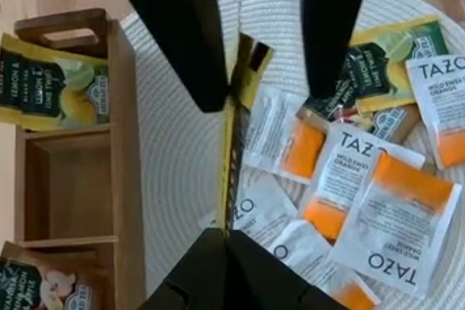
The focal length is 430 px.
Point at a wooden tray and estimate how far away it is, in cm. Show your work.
Location: (79, 199)
Edge pixels: (17, 174), (139, 168)
Size in pixels = sqrt((139 - 17)**2 + (174 - 168)**2) = 122 px
Real size ~ 8.6 cm
Distance = focal length * real size / size in pixels = 430 * 8.6 / 122 = 30.3 cm
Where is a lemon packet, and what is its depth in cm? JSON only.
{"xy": [50, 80], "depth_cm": 31.0}
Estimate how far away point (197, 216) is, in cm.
32.2
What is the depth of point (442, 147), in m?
0.300
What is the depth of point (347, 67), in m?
0.323
